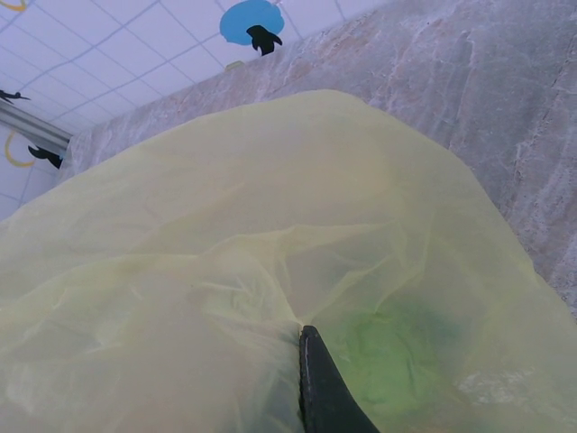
Relative to the camera, the point at (x=548, y=296) sits at a depth of 20.7 cm.
Along the camera's viewing axis, the point at (x=312, y=81) is 37.8 cm out.
The camera is separated from the point at (x=503, y=301) by 22.3 cm.
The segment joining the point at (x=503, y=301) and the point at (x=344, y=307) has a length of 10.2 cm.
The distance of the point at (x=529, y=120) from the point at (x=312, y=81) is about 21.2 cm.
Taking depth into account, the point at (x=548, y=296) and the point at (x=463, y=283) are 4.8 cm apart.
